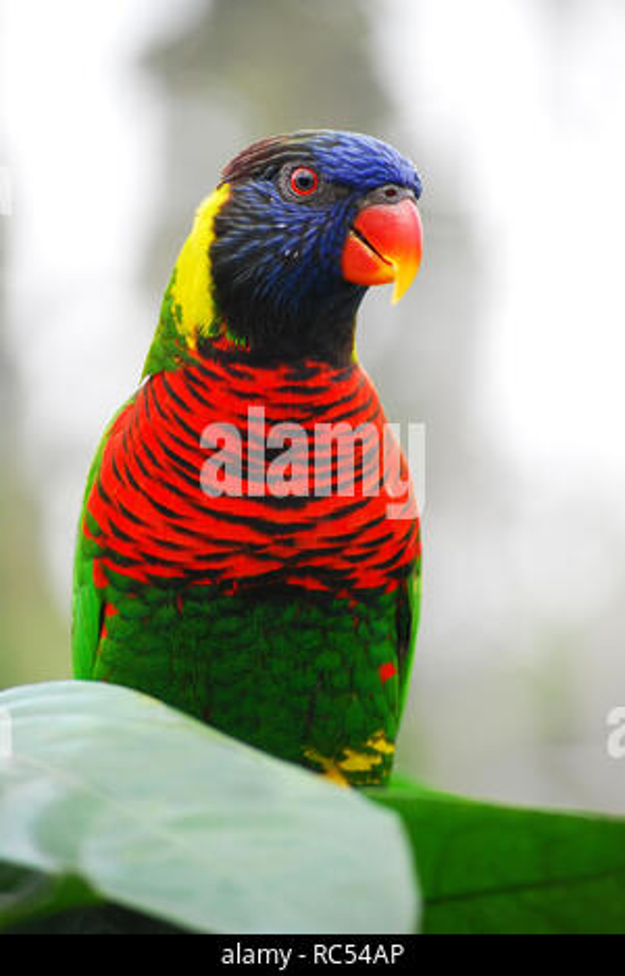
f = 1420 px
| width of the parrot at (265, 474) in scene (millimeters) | 74 |
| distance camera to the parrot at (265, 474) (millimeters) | 322 |
